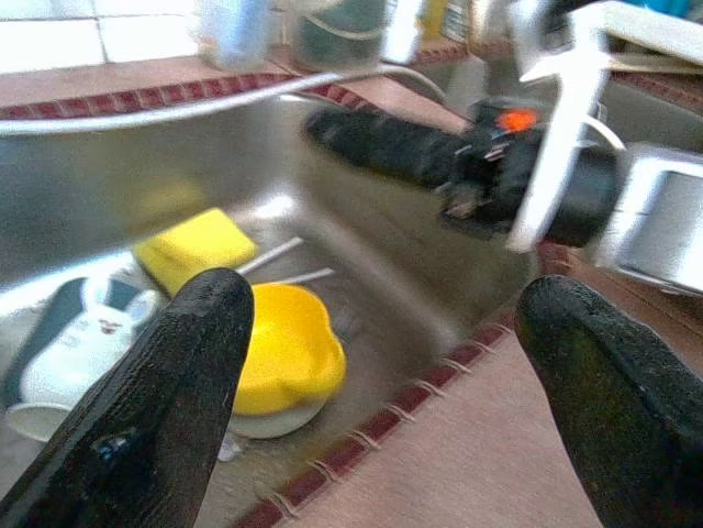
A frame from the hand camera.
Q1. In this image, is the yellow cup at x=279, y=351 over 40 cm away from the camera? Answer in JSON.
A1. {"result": false}

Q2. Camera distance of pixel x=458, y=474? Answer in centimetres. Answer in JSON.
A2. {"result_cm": 16.7}

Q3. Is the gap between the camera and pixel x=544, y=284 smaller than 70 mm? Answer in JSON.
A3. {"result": false}

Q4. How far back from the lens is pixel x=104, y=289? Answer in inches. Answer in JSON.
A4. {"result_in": 12.3}

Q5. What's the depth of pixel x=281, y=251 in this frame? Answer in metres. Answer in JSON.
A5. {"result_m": 0.469}

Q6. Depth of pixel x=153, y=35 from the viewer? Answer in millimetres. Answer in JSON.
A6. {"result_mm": 405}

